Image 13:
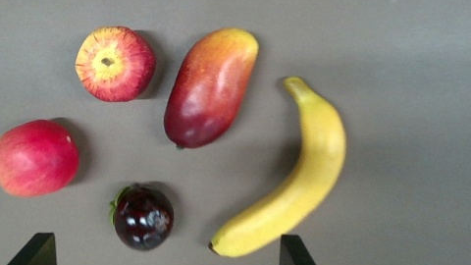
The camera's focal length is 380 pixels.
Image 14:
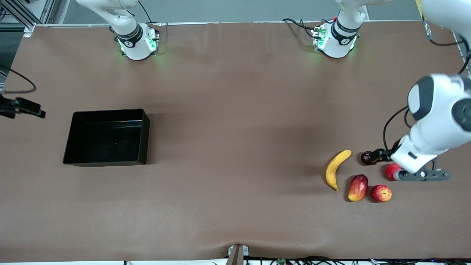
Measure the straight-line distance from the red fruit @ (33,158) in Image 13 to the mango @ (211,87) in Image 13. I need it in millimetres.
About 175 millimeters
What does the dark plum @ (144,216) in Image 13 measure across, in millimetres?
About 61 millimeters
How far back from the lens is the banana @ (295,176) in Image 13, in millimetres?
About 358 millimeters
